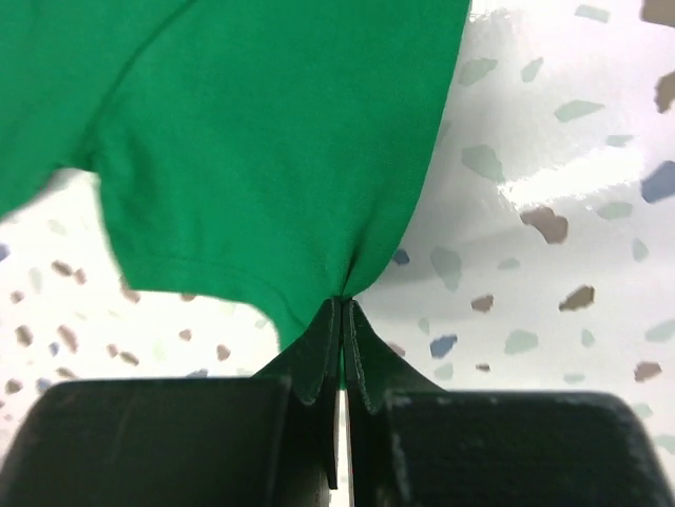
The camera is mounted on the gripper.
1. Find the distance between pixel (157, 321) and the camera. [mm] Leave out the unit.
239
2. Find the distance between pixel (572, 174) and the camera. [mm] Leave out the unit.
155
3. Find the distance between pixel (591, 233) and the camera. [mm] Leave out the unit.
161
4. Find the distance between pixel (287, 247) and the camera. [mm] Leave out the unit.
193
